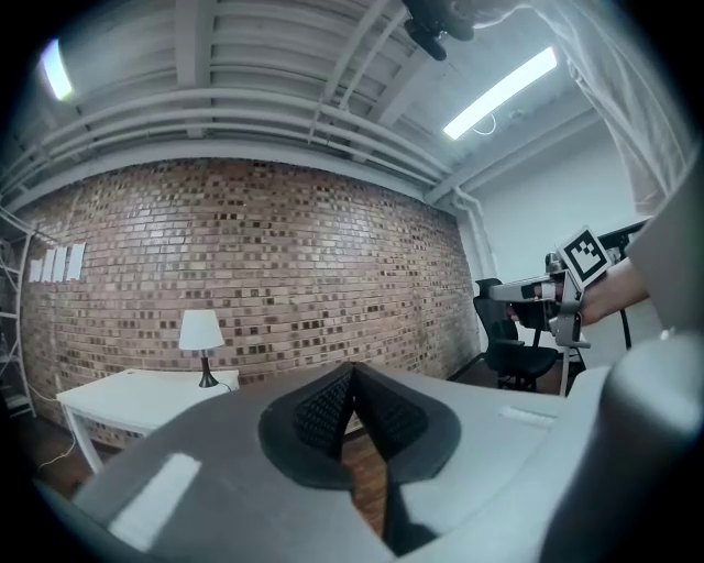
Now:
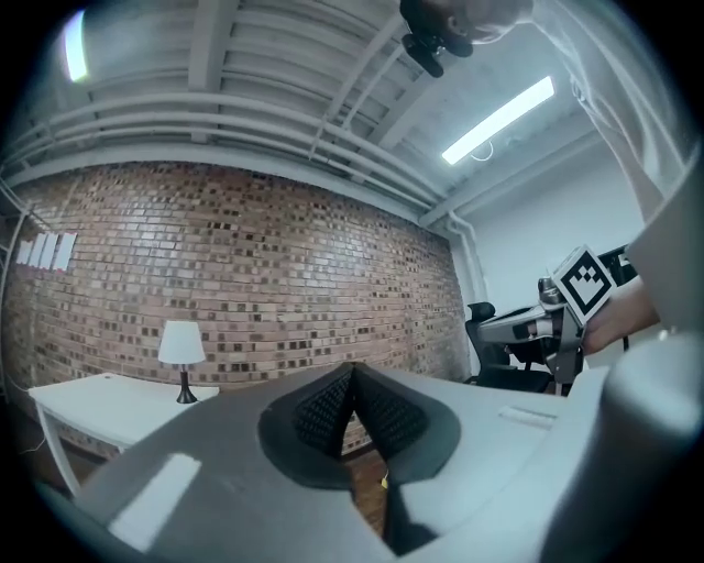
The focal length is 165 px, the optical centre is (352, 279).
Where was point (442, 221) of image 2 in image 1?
[448, 197]
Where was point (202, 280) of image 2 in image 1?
[215, 270]
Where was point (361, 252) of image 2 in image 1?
[367, 232]
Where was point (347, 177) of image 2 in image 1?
[348, 157]
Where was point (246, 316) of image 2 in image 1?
[260, 300]
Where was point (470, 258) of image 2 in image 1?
[477, 235]
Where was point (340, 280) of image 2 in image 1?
[348, 261]
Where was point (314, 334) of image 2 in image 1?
[325, 314]
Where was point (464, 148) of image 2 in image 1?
[466, 122]
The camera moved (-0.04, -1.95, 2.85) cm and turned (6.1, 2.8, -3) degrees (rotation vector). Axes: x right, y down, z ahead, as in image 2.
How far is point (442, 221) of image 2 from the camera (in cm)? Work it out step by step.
Match in image 1: (448, 197)
Lens distortion: too large to triangulate
Depth by eye ~ 221.6 cm
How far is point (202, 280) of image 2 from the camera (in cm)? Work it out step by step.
Match in image 1: (215, 270)
Lens distortion: too large to triangulate
Depth by eye ~ 79.8 cm
